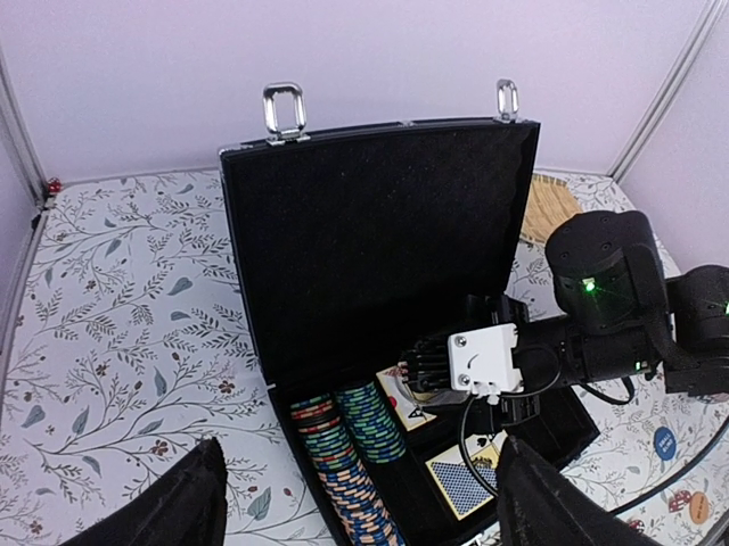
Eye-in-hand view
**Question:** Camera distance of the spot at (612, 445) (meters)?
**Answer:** Roughly 0.37 m.

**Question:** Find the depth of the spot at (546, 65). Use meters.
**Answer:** Looks like 0.54 m.

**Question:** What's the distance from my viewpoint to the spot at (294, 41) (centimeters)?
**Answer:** Maybe 44 cm.

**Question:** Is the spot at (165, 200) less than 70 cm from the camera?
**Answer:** yes

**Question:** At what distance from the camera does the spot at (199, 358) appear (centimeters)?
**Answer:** Maybe 37 cm.

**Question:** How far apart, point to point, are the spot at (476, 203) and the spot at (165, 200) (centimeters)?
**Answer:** It comes to 40 cm.

